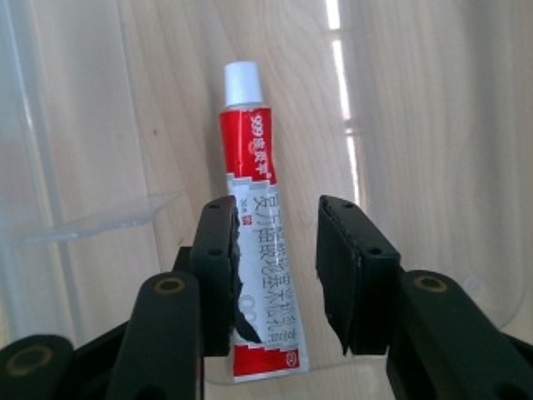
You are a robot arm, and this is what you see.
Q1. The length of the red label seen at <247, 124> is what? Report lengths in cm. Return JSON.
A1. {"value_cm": 2.4}

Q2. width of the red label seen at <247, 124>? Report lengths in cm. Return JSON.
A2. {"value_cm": 1.7}

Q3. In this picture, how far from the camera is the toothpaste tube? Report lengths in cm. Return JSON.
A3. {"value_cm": 12.1}

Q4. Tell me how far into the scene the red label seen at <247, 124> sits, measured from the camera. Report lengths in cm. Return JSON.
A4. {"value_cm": 13.2}

